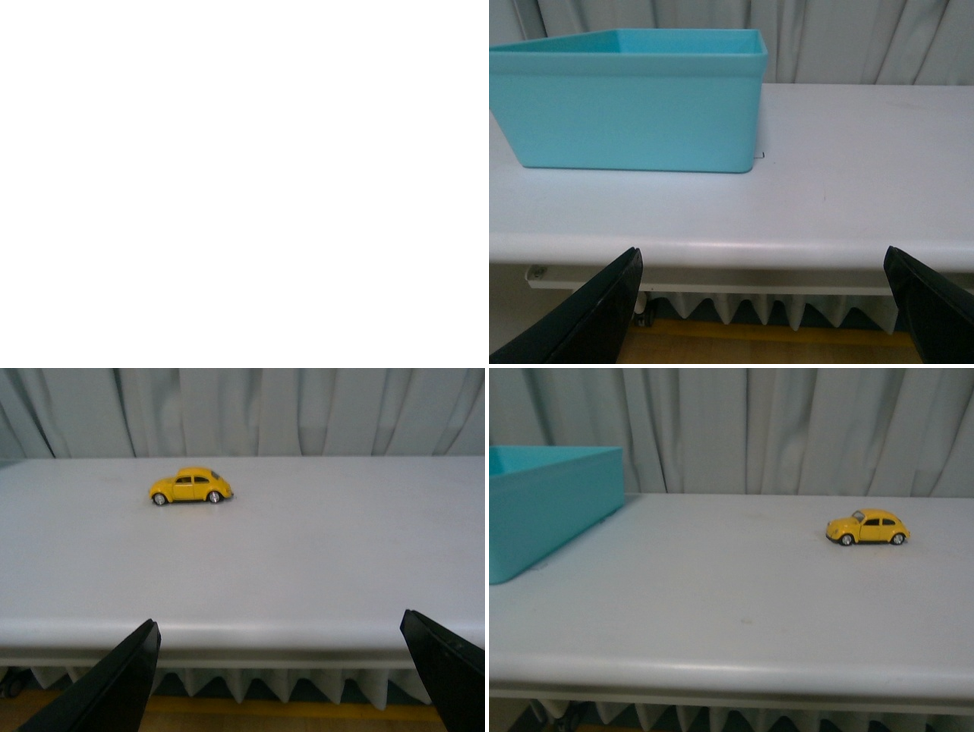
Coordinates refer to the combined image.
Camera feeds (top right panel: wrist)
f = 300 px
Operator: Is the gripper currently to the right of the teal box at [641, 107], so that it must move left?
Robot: Yes
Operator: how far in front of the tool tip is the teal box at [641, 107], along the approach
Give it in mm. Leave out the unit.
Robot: 191
